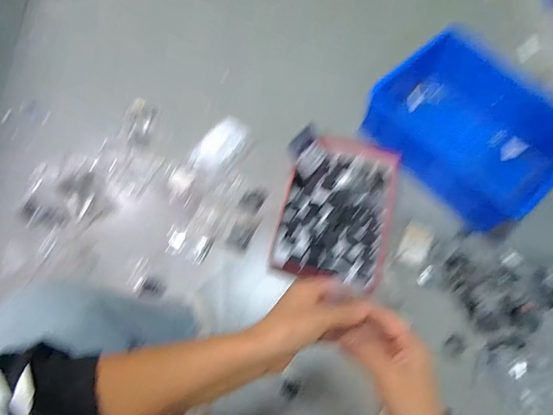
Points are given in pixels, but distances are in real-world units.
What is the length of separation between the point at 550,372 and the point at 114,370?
784mm

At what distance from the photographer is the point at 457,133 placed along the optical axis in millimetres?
899

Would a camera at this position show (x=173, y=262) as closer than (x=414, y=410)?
No

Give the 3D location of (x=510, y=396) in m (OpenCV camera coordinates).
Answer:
(0.447, 0.361, 0.626)

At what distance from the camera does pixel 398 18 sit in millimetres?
1354

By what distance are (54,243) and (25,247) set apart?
0.056 meters

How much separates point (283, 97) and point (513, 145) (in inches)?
35.57

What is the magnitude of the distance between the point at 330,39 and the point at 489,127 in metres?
0.797

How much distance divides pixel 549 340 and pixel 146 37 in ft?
4.826

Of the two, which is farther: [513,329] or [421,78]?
[421,78]

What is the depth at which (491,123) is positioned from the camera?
865mm

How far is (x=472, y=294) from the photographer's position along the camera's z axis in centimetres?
70.0

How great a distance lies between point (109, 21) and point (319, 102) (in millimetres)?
824

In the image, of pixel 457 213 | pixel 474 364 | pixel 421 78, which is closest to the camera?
pixel 474 364

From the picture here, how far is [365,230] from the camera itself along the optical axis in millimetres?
774

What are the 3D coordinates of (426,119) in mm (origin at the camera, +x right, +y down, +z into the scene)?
(392, -228, 902)

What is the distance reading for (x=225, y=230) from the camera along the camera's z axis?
77.6cm

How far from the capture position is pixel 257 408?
64.3cm

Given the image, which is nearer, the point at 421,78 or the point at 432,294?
the point at 432,294

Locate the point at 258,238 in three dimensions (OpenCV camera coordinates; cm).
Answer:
(-4.1, 7.1, 77.1)

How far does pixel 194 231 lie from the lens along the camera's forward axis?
765 mm

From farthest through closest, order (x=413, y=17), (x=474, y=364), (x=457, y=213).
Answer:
(x=413, y=17) > (x=457, y=213) > (x=474, y=364)

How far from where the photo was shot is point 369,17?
1.371 metres
